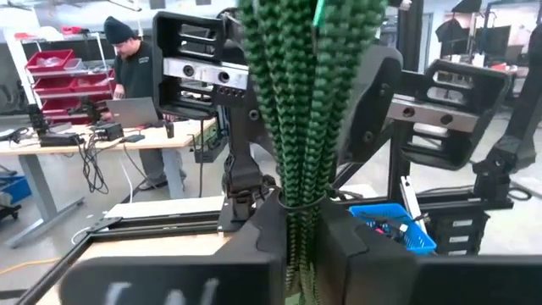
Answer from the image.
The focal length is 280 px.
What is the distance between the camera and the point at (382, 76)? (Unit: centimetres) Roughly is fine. Close to 14 centimetres.
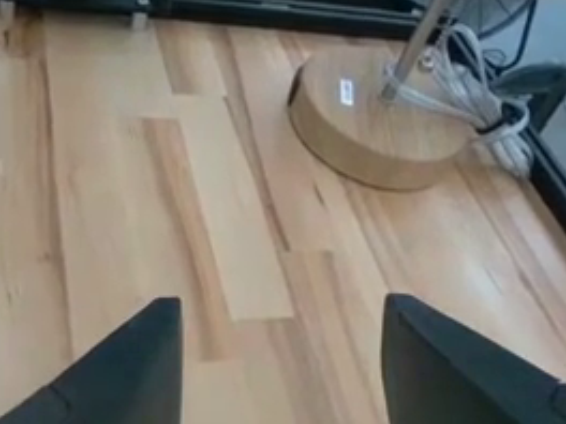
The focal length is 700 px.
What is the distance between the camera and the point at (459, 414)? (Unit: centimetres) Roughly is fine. Close to 8 centimetres.
